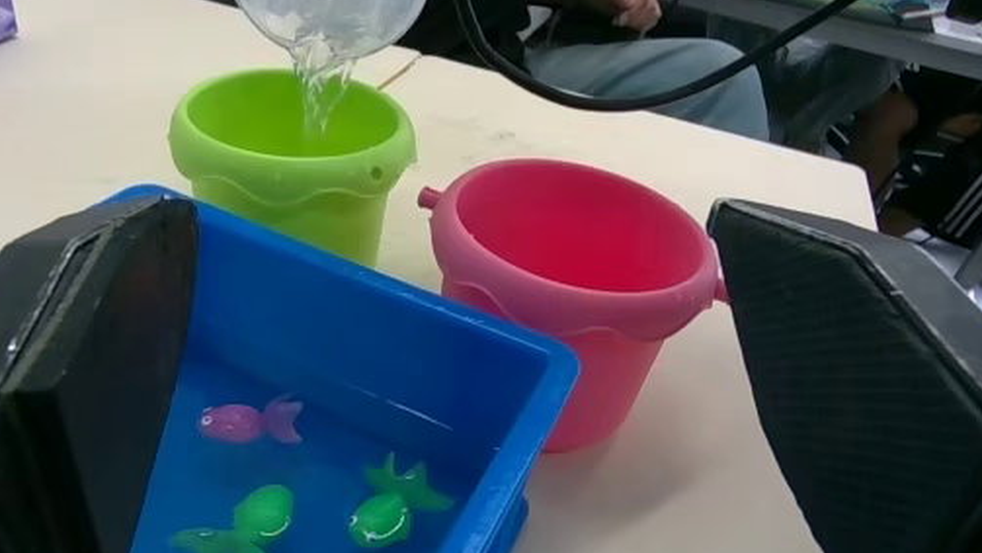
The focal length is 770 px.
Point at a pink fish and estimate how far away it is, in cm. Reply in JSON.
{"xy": [235, 423], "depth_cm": 30.0}
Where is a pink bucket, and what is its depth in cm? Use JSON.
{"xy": [559, 247], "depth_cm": 36.1}
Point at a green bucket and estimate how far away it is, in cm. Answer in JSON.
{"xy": [246, 159], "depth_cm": 32.0}
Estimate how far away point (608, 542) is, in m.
0.290
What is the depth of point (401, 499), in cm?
27.6
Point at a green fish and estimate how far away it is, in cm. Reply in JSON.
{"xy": [381, 518], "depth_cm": 26.5}
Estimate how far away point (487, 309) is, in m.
0.285
